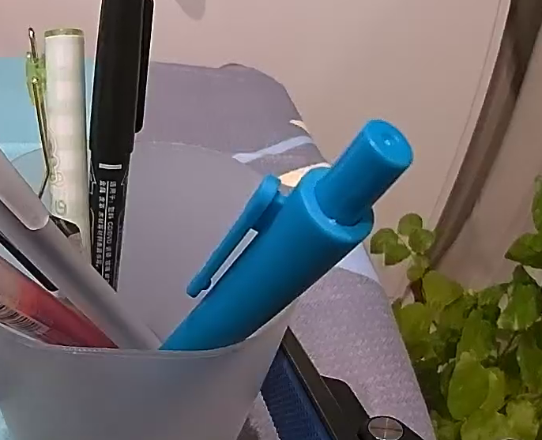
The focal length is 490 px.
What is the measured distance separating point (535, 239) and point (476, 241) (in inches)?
17.82

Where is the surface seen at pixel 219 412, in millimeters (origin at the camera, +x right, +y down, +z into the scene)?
(-9, 39, 94)

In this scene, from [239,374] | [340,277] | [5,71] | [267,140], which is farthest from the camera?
[5,71]

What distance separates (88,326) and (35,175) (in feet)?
0.137

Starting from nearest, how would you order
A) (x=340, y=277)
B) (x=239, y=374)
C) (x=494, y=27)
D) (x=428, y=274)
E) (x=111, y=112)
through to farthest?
(x=239, y=374), (x=111, y=112), (x=340, y=277), (x=428, y=274), (x=494, y=27)

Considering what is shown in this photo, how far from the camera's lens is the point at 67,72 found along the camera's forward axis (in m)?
0.103

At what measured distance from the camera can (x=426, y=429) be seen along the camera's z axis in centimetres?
17.9

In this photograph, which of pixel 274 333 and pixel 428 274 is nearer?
pixel 274 333

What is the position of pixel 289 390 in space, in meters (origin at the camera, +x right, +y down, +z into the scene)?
(0.005, 0.036, 0.099)

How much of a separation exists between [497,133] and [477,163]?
0.207 feet

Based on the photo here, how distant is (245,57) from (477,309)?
42.1 cm

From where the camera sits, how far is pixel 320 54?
2.053ft

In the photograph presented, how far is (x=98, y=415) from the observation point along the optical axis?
0.271 feet

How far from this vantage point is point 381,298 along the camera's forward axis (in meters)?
0.236

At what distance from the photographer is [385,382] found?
0.636 ft

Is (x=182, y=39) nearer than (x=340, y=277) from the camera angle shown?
No

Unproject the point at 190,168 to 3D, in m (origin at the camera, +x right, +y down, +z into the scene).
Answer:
(-0.021, -0.014, 0.129)

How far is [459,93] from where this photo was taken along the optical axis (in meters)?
0.685

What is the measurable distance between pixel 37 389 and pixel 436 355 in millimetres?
443

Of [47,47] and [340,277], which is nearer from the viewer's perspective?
[47,47]

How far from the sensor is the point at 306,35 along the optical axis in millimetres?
608

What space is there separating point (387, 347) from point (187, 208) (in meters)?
0.125

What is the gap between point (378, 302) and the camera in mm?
232
